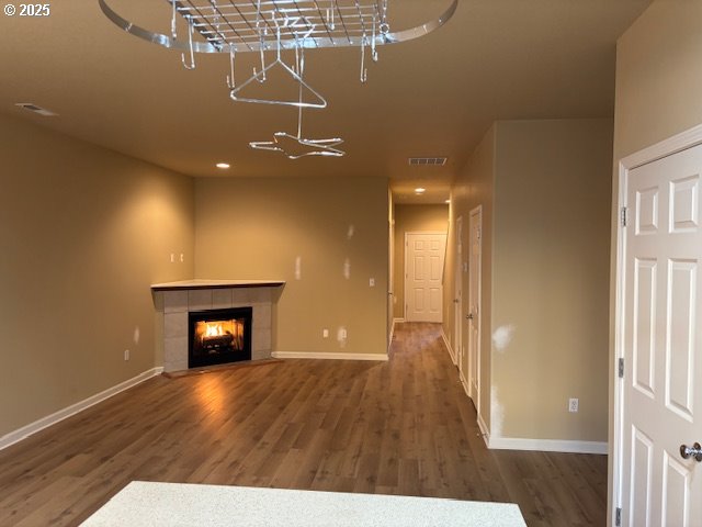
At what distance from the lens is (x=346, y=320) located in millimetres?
6707

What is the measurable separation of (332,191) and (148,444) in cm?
408

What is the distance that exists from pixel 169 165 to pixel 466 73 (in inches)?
167

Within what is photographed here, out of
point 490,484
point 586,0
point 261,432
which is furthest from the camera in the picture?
point 261,432

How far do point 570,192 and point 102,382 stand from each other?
470 cm

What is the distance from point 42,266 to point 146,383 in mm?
1997

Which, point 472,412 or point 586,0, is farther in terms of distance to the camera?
point 472,412

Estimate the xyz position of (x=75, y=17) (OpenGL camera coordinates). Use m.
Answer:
(-1.23, 1.09, -2.11)

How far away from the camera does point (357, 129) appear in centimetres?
396

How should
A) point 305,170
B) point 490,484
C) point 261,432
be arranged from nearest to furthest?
point 490,484, point 261,432, point 305,170

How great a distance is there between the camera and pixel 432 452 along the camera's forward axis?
361 cm

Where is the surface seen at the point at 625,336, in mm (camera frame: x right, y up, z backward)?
(1295, -344, -2232)

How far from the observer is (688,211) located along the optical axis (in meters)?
1.74

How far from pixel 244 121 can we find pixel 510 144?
2.09m

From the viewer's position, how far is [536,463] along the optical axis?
11.3 feet

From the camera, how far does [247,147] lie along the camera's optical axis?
4770 millimetres

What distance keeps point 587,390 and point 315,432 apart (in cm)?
219

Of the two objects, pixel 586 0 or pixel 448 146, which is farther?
pixel 448 146

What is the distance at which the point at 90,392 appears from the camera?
461 cm

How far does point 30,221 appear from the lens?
3.86m

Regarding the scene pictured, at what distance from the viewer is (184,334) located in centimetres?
605

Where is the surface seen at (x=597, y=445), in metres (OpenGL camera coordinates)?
(1.88, -1.39, -3.62)

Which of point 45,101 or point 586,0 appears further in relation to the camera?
point 45,101
